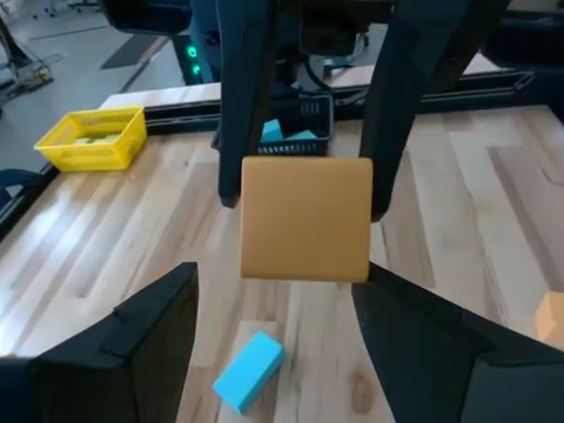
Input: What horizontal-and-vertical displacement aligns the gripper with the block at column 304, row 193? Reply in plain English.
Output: To face the block at column 304, row 193 head-on, the hand should translate 0.5cm right and 2.7cm up.
